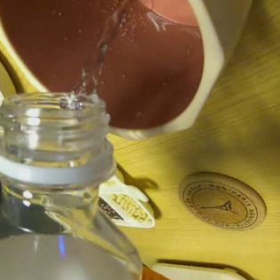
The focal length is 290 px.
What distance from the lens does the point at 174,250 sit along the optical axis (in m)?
0.438

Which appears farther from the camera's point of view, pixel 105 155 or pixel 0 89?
pixel 0 89

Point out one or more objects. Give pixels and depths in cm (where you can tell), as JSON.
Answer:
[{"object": "clear plastic bottle", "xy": [48, 257]}, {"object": "cream cup", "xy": [216, 5]}, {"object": "round cork coaster", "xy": [222, 202], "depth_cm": 28.9}]

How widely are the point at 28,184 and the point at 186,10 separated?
127mm

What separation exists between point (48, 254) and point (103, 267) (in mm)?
18

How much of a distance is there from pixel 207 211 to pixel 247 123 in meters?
0.155

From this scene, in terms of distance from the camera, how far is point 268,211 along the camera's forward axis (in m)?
0.263

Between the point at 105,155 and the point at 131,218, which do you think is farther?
the point at 131,218

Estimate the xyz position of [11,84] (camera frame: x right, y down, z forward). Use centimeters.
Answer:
(-14.9, -7.8, 31.6)

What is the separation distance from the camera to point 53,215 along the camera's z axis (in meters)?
0.076

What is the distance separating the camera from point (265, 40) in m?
0.143

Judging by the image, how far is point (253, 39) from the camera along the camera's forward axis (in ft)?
0.480

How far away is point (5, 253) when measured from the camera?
7.3 cm

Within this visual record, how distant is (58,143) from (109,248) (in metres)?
0.043

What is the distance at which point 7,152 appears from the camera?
69 mm

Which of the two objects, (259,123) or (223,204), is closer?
(259,123)

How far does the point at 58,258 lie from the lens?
74 millimetres

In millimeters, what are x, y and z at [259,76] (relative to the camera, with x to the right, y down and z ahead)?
(76, -43, 165)
